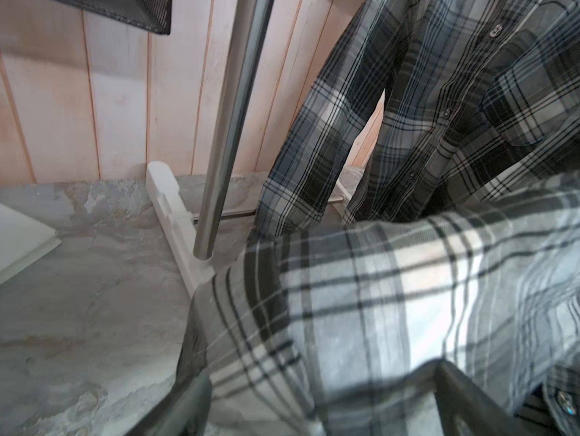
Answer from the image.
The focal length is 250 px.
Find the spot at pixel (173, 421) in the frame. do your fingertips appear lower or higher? higher
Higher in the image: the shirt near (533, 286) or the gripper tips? the shirt near (533, 286)
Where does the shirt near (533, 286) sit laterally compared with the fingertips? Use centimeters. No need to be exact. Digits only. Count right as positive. 9
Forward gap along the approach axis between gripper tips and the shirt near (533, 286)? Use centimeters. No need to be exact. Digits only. 2
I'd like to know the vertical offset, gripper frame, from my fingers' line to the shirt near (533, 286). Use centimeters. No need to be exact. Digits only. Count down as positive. -2
